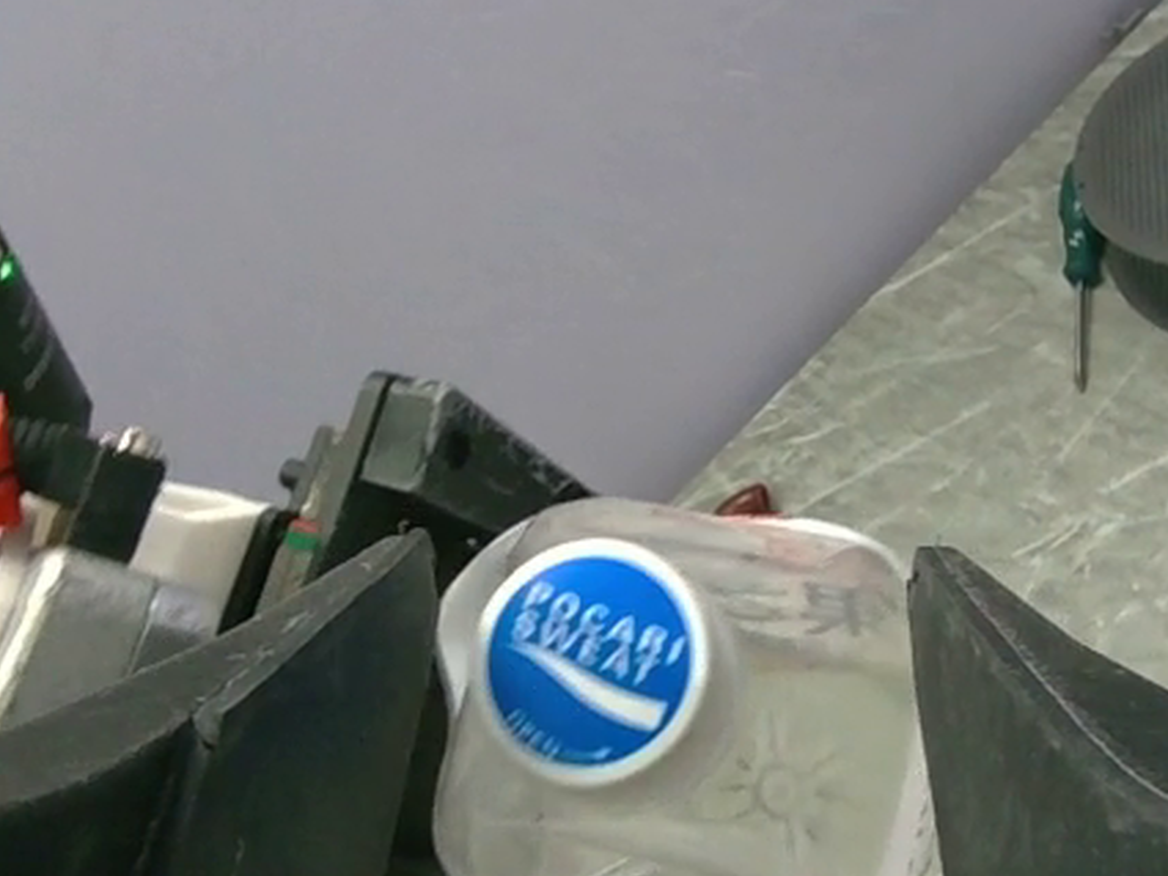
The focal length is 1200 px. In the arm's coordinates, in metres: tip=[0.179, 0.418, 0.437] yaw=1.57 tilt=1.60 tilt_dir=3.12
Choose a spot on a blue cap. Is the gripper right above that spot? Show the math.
Blue cap: pixel (589, 627)
Going straight down, the gripper lands at: (787, 679)
Gap right in the image: about -0.005 m
Gap up in the image: about -0.012 m (as if seen from straight overhead; perspective puts the point's pixel above the landing spot)
Image right, in the arm's axes = (cos(yaw), sin(yaw)) = (cos(1.57), sin(1.57)) = (0.001, 1.000)
Image up, in the arm's axes = (-sin(yaw), cos(yaw)) = (-1.000, 0.001)
Move = gap right * image right + gap up * image up = -0.005 * (0.001, 1.000) + (-0.012) * (-1.000, 0.001) = (0.012, -0.005) m
Target = tip + move = (0.179, 0.418) + (0.012, -0.005) = (0.191, 0.413) m
Distance to move = sqrt(0.012^2 + (-0.005)^2) = 0.013 m
Lined up (within 0.02 m)? 0.013 < 0.02, so yes
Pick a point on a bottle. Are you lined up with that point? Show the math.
Bottle: pixel (685, 751)
Going straight down, the gripper lands at: (787, 679)
Gap right in the image: about 0.001 m
Gap up in the image: about -0.024 m
Image right, in the arm's axes = (cos(yaw), sin(yaw)) = (cos(1.57), sin(1.57)) = (0.001, 1.000)
Image up, in the arm's axes = (-sin(yaw), cos(yaw)) = (-1.000, 0.001)
Move = gap right * image right + gap up * image up = 0.001 * (0.001, 1.000) + (-0.024) * (-1.000, 0.001) = (0.024, 0.001) m
Target = tip + move = (0.179, 0.418) + (0.024, 0.001) = (0.203, 0.419) m
Distance to move = sqrt(0.024^2 + 0.001^2) = 0.024 m
Lined up (within 0.02 m)? 0.024 >= 0.02, so no
